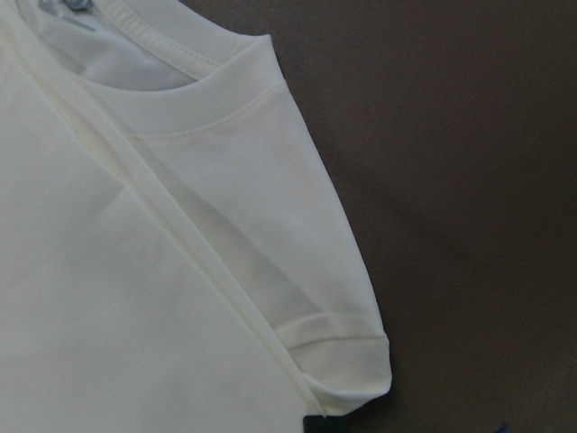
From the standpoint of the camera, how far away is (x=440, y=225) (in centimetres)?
17.6

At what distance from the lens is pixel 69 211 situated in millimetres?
191

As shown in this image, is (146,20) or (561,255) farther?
(146,20)

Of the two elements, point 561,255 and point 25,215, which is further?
point 25,215

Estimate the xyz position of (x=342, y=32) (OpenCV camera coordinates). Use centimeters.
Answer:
(2.4, -8.3, 18.9)

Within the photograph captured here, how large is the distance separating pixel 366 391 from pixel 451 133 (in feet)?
0.373

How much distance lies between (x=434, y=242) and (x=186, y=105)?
125mm

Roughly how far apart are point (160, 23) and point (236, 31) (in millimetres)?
37

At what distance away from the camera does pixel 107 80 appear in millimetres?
196

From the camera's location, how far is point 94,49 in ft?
0.651

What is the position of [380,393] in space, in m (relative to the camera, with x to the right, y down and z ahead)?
(0.036, 0.072, 0.168)

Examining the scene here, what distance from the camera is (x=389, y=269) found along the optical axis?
0.176 m

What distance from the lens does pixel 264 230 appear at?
180 mm

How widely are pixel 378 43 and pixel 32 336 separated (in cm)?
20.3

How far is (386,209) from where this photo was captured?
17.9 centimetres

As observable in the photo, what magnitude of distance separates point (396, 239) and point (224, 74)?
0.346 feet

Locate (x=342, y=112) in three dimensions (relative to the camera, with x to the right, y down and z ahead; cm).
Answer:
(2.3, -4.6, 18.5)

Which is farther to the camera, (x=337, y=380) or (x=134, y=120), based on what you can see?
(x=134, y=120)

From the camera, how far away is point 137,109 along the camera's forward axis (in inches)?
7.60

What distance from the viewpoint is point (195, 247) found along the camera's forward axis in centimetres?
18.3

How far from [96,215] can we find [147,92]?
0.200 ft
